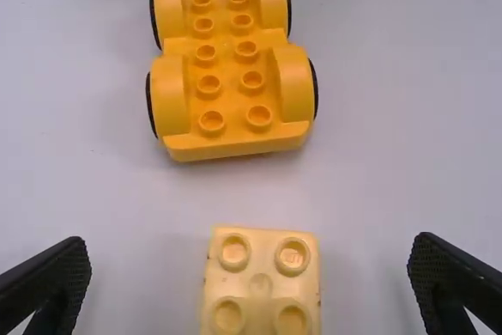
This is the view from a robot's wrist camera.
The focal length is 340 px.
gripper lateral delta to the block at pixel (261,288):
0.3 cm right
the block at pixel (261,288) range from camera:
8.8 cm
